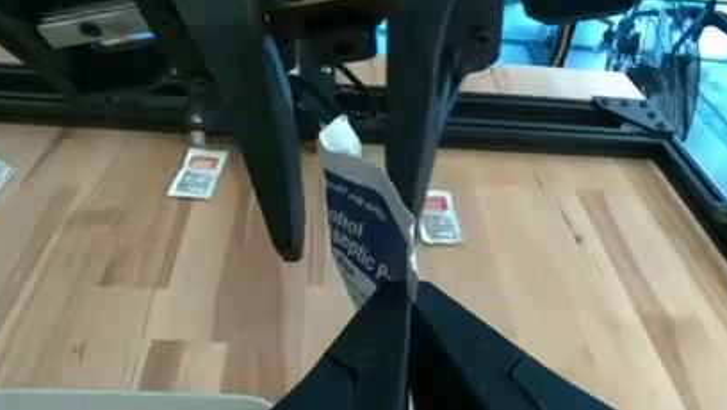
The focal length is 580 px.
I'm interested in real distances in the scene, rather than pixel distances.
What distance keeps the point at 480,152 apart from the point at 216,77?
0.412m

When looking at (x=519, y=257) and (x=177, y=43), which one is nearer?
(x=177, y=43)

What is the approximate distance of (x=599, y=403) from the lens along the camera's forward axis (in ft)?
0.206

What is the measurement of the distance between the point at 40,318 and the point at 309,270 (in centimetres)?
16.6

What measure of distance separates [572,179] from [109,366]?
0.391m

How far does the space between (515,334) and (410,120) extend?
0.272 m

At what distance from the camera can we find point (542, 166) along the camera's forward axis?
516 millimetres

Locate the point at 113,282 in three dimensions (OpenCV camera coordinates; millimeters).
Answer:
(-160, 50, 367)

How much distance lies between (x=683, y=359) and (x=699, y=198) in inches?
6.79

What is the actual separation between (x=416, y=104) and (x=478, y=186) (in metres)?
0.365

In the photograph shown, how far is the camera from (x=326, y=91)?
51.6cm

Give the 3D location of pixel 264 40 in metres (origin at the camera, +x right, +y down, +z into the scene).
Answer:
(-0.024, -0.041, 0.143)

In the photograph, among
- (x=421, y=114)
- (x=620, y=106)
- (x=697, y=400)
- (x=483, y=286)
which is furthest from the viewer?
(x=620, y=106)

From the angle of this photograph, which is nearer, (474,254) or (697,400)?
(697,400)

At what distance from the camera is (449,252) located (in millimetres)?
418

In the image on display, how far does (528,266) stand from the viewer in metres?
0.414

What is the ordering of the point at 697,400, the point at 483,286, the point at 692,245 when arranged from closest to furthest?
the point at 697,400 → the point at 483,286 → the point at 692,245

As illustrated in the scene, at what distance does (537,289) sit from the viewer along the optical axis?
0.398 m

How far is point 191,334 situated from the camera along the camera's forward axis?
34.2 cm

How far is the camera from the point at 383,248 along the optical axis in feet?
0.374

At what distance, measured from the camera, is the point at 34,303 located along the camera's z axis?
348 mm

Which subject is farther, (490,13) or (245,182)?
(245,182)

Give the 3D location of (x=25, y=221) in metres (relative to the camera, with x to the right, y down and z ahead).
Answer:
(-0.238, 0.012, 0.402)
